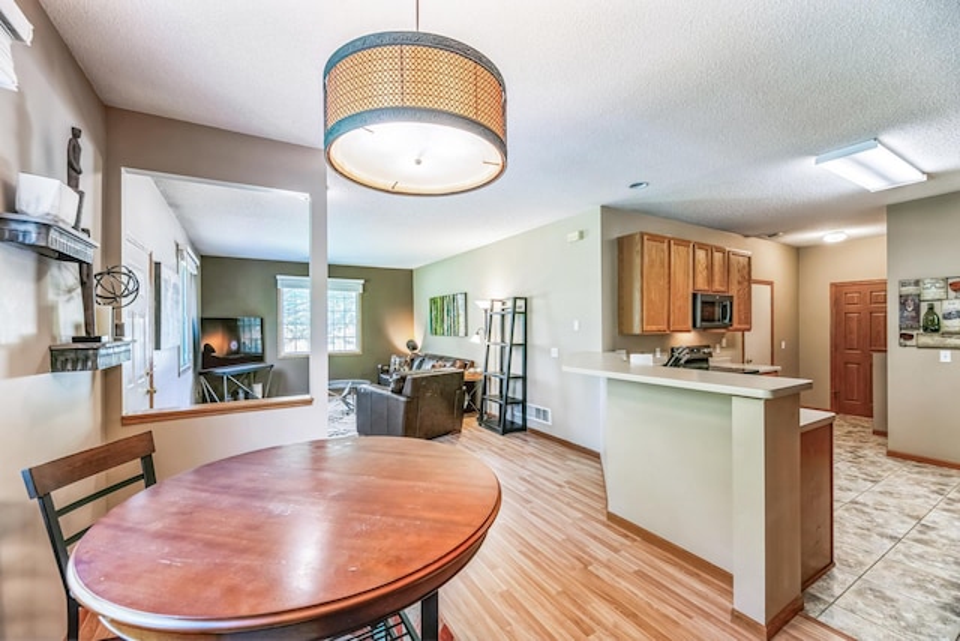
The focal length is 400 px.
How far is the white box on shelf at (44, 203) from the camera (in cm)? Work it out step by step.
Edge pixels: (16, 190), (80, 207)
True size ≈ 23.3 cm
Apparent size = √((80 - 16)² + (207 - 190)²) = 66 px
Depth = focal length × true size / apparent size = 400 × 23.3 / 66 = 141.2 cm
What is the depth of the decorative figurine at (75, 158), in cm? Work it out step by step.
Edge pixels: (74, 126), (74, 189)
True size ≈ 28.0 cm
Apparent size = 189 - 126 = 63 px
Depth = focal length × true size / apparent size = 400 × 28.0 / 63 = 177.8 cm
